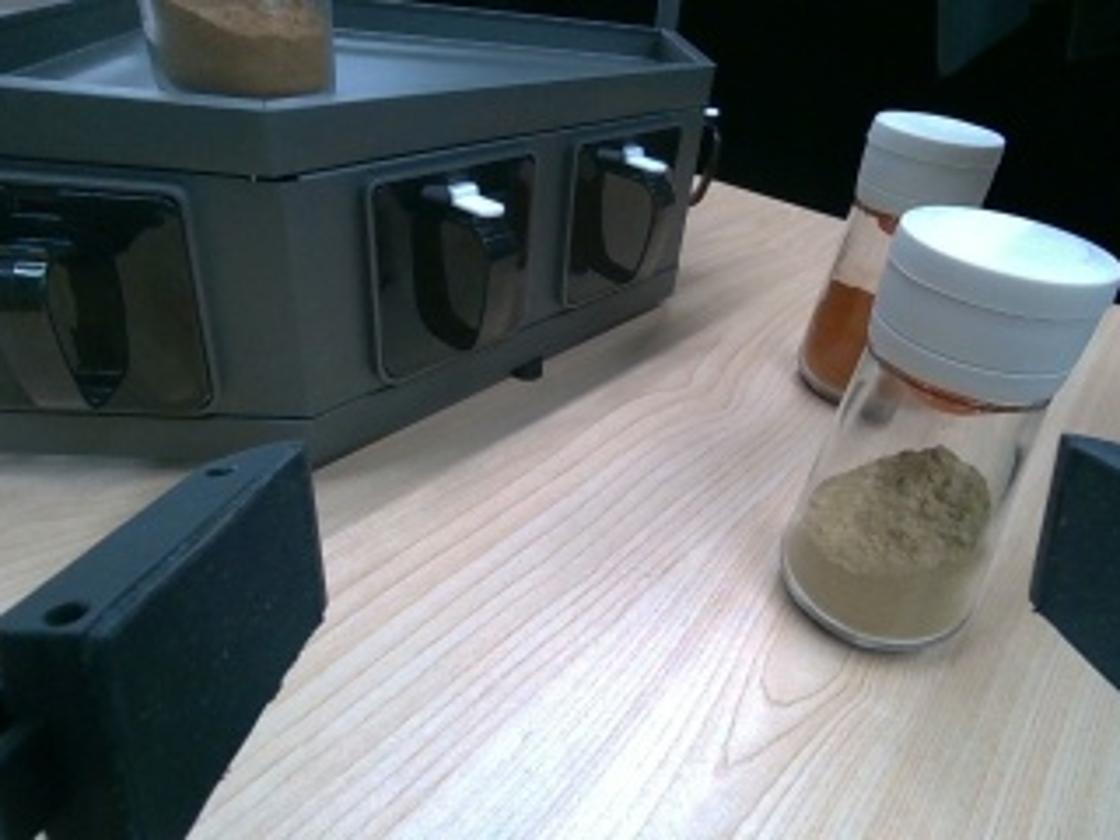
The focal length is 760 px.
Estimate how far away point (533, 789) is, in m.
0.213
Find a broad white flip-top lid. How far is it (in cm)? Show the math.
Position in the image: (932, 155)
Edges: (862, 162), (999, 162)
Apparent size = 999 − 862 = 137 px
Physical size ≈ 6.1 cm
Depth = focal length × physical size / apparent size = 760 × 6.1 / 137 = 33.8 cm
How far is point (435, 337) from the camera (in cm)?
33.8
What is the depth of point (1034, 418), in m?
0.231
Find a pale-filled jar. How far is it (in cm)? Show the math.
Position in the image: (232, 47)
Edges: (148, 49), (330, 49)
Apparent size = 330 − 148 = 182 px
Physical size ≈ 6.0 cm
Depth = focal length × physical size / apparent size = 760 × 6.0 / 182 = 25.1 cm
